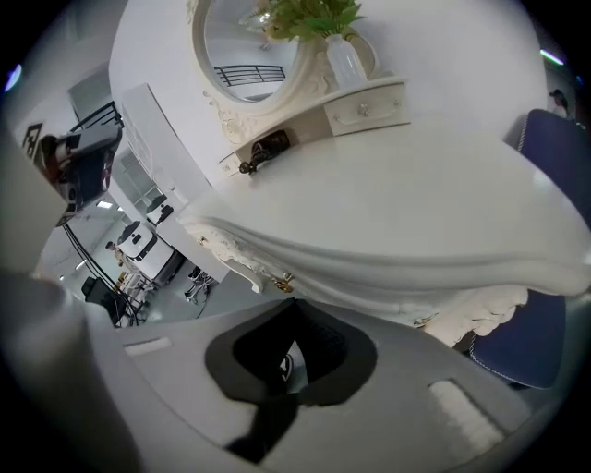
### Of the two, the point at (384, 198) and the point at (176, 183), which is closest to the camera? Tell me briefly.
It's the point at (384, 198).

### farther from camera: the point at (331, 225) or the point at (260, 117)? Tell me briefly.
The point at (260, 117) lies farther out.

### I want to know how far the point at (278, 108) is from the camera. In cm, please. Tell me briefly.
About 37.3 centimetres.

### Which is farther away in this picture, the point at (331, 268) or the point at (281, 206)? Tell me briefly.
The point at (281, 206) is further away.

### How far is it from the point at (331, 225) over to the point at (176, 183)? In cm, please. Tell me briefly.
Straight line: 135.0 centimetres.

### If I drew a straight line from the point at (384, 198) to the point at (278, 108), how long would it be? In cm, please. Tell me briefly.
Roughly 50.1 centimetres in a straight line.

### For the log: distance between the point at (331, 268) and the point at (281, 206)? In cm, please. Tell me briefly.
Best guess: 8.1 centimetres.

